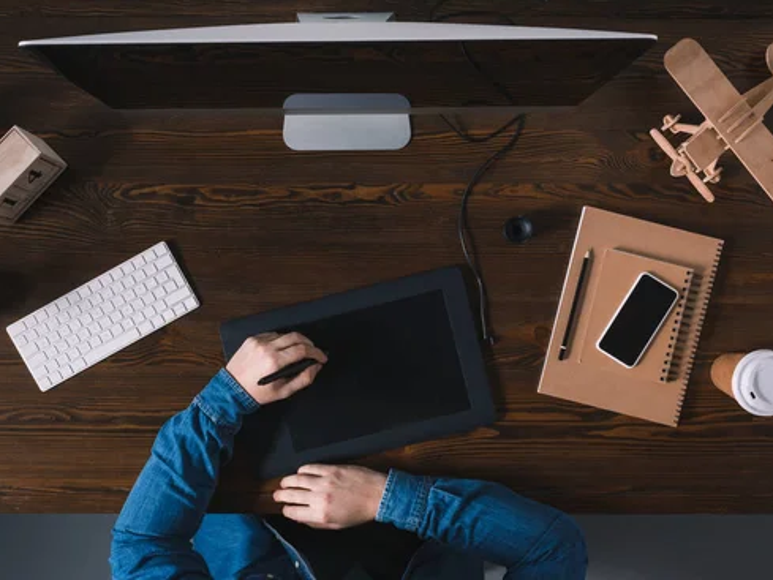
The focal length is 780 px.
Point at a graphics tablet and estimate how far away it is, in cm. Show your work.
Pixel: (370, 372)
Edge pixels: (241, 435), (475, 327)
Apparent size = √((475 - 241)² + (435 - 327)²) = 258 px
True size ≈ 36.3 cm
Distance from the camera = focal length × true size / apparent size = 780 × 36.3 / 258 = 109.7 cm
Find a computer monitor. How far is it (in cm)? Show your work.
Pixel: (346, 71)
Edge pixels: (24, 48), (655, 38)
Apparent size = √((655 - 24)² + (48 - 38)²) = 631 px
True size ≈ 76.4 cm
Distance from the camera = focal length × true size / apparent size = 780 × 76.4 / 631 = 94.4 cm
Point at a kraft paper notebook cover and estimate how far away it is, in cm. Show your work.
Pixel: (688, 335)
Edge pixels: (609, 410), (655, 223)
Apparent size = √((655 - 609)² + (410 - 223)²) = 193 px
True size ≈ 27.1 cm
Distance from the camera = focal length × true size / apparent size = 780 × 27.1 / 193 = 109.5 cm
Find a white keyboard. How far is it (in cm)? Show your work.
Pixel: (103, 316)
Edge pixels: (22, 357), (182, 274)
Apparent size = √((182 - 22)² + (357 - 274)²) = 180 px
True size ≈ 25.6 cm
Distance from the camera = focal length × true size / apparent size = 780 × 25.6 / 180 = 110.9 cm
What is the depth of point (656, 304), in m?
1.088
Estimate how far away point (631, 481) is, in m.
1.096
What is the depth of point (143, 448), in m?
1.100
